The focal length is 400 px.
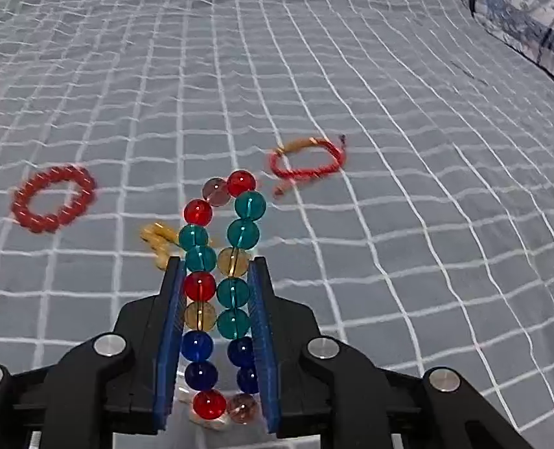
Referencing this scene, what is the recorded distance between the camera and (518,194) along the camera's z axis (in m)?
0.36

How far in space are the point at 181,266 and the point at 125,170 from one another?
0.822 feet

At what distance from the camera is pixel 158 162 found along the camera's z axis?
1.140 feet

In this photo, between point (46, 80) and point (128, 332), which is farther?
point (46, 80)

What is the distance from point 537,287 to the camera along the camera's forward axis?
290 millimetres

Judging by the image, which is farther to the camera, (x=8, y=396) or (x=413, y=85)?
(x=413, y=85)

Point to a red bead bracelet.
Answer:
(53, 198)

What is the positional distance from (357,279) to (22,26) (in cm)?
75.5

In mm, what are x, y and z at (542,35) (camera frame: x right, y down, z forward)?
(554, -350, 610)

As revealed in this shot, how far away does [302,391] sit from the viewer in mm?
75

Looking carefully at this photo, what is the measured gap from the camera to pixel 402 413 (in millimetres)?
72

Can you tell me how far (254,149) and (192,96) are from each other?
5.05 inches

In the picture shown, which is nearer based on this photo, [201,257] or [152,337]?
[152,337]

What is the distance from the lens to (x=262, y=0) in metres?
0.73

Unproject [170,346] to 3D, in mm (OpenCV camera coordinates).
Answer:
(-23, 27, 83)

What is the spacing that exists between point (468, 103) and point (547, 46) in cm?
34.9

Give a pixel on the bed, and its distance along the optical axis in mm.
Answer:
[405,140], 411 mm

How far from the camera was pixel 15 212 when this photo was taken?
0.28 metres

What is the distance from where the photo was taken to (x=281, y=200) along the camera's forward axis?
0.33 meters
